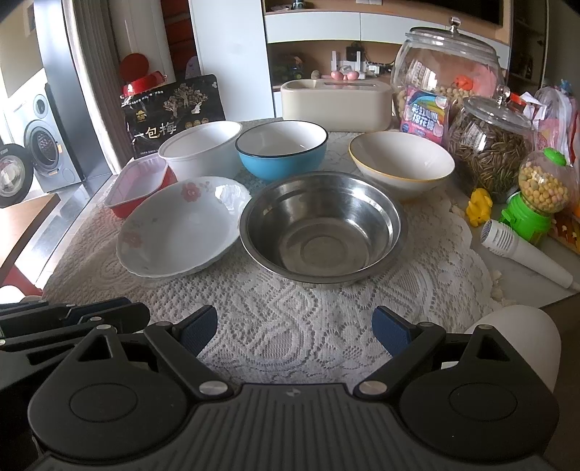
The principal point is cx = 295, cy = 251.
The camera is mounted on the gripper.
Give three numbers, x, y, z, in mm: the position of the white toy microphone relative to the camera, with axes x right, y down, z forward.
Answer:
256, -10, 267
